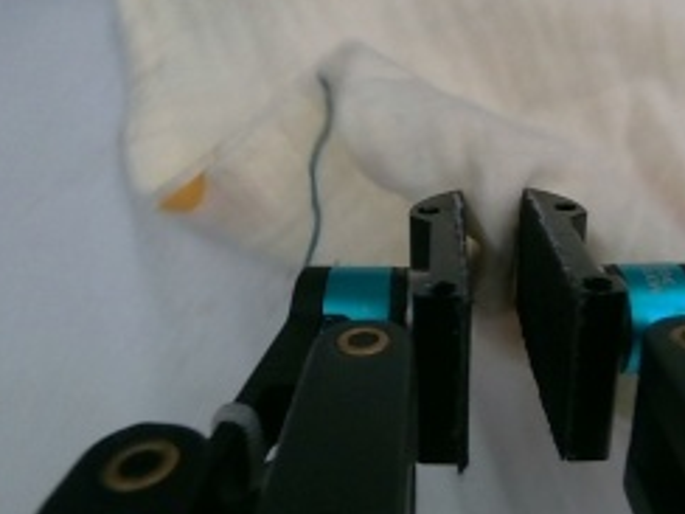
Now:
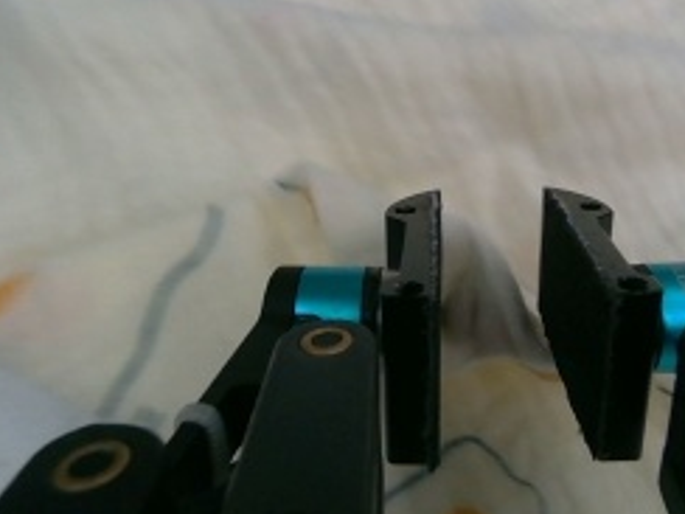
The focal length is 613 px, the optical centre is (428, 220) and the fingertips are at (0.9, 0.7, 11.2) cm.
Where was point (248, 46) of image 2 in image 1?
out of view
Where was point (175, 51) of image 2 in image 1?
out of view
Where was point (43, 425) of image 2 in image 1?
[249, 282]
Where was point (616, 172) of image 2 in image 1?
out of view
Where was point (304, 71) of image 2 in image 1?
[471, 6]
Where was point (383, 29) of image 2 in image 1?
out of view
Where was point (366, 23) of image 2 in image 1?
out of view
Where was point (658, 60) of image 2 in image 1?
out of view
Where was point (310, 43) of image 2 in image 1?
out of view
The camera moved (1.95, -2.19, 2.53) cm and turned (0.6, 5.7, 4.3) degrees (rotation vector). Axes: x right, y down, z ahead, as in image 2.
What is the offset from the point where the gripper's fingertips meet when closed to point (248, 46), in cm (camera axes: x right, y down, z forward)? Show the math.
In image 1: out of view, so can't triangulate
Depth ≈ 14.7 cm
Right of the camera = (x − centre x) × depth ÷ focal length = (248 − 428) × 14.7 ÷ 613 = -4.3 cm
Down from the camera = (y − centre y) × depth ÷ focal length = (46 − 220) × 14.7 ÷ 613 = -4.2 cm
From the fingertips = (right, down, depth) − fingertips = (-4.3, -4.2, 14.7) − (0.9, 0.7, 11.2) = (-5.2, -4.9, 3.5) cm
Would closing now pinch that exact spot? no
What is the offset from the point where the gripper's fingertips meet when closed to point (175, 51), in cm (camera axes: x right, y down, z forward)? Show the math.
In image 1: out of view, so can't triangulate
Depth ≈ 14.9 cm
Right of the camera = (x − centre x) × depth ÷ focal length = (175 − 428) × 14.9 ÷ 613 = -6.1 cm
Down from the camera = (y − centre y) × depth ÷ focal length = (51 − 220) × 14.9 ÷ 613 = -4.1 cm
From the fingertips = (right, down, depth) − fingertips = (-6.1, -4.1, 14.9) − (0.9, 0.7, 11.2) = (-7.0, -4.8, 3.7) cm
Would closing now pinch that exact spot? no
